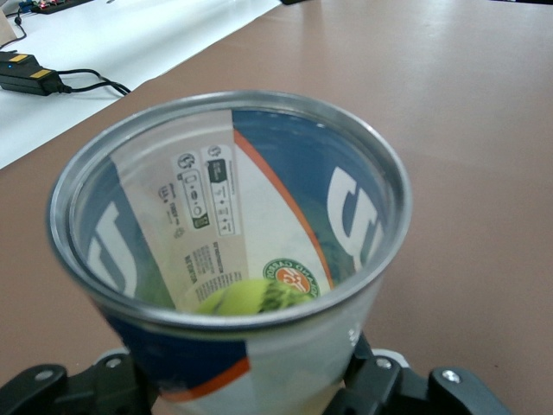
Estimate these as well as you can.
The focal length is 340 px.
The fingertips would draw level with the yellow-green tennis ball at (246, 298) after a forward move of 21 millimetres.
